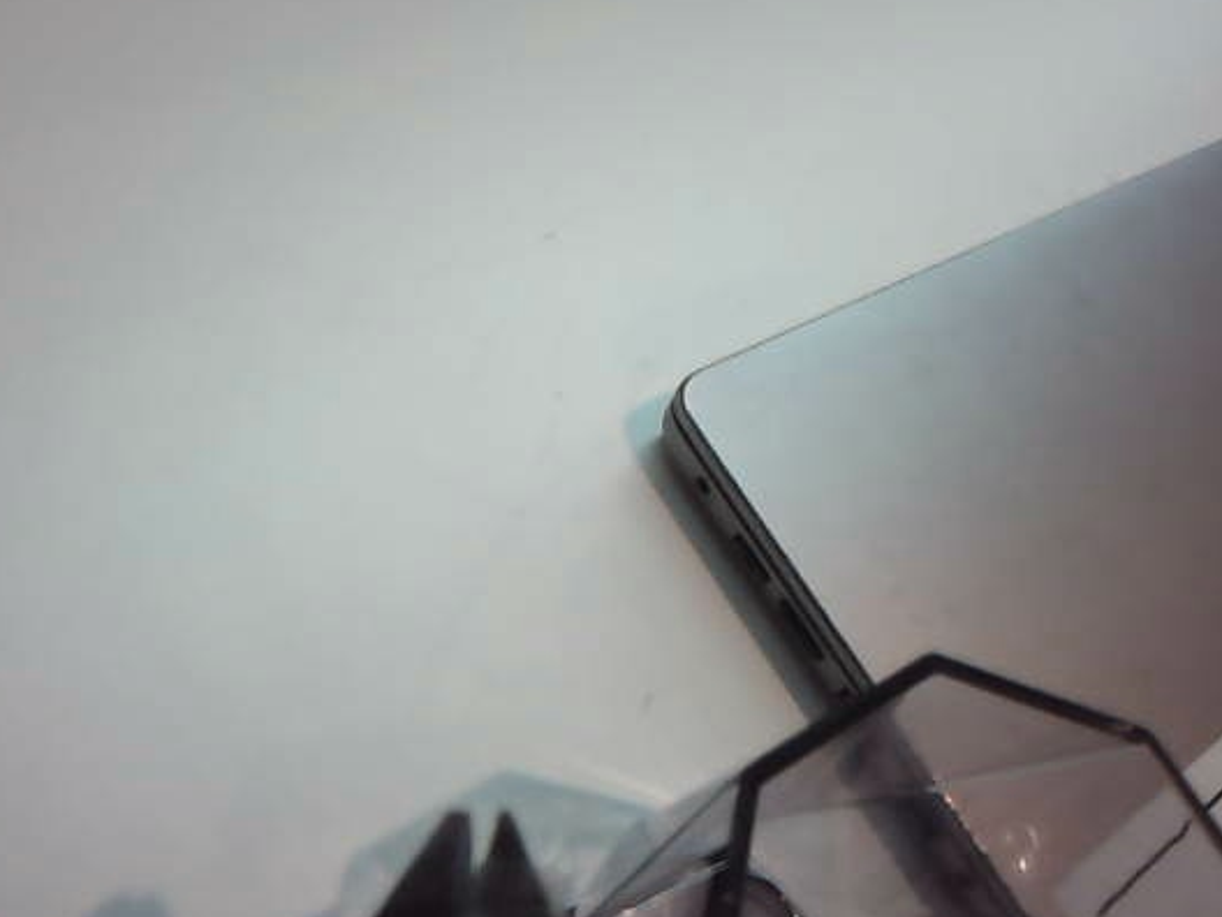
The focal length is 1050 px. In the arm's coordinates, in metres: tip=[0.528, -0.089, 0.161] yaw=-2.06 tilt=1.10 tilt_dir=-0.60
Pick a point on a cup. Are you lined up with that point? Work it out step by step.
Cup: at (933, 846)
Going straight down, the gripper lands: below the picture
Offset right in the picture ≈ 0.109 m
Offset up in the picture ≈ 0.029 m
Picture right, in the arm's axes = (cos(yaw), sin(yaw)) = (cos(-2.06), sin(-2.06)) = (-0.470, -0.883)
Picture up, in the arm's axes = (-sin(yaw), cos(yaw)) = (0.883, -0.470)
Move = offset right × picture right + offset up × picture up = 0.109 × (-0.470, -0.883) + 0.029 × (0.883, -0.470) = (-0.026, -0.110) m
New position = tip + move = (0.528, -0.089) + (-0.026, -0.110) = (0.502, -0.199) m
Distance to move = √((-0.026)² + (-0.110)²) = 0.113 m
Lined up (within 0.02 m)? 0.113 ≥ 0.02, so no
